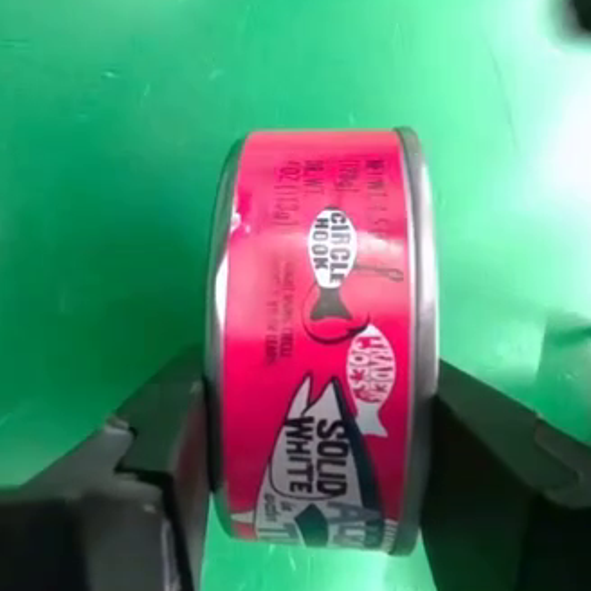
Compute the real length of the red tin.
It comes to about 2.7 inches.
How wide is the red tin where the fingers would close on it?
The red tin: about 1.3 inches.
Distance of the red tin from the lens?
Estimated at 3.3 inches.
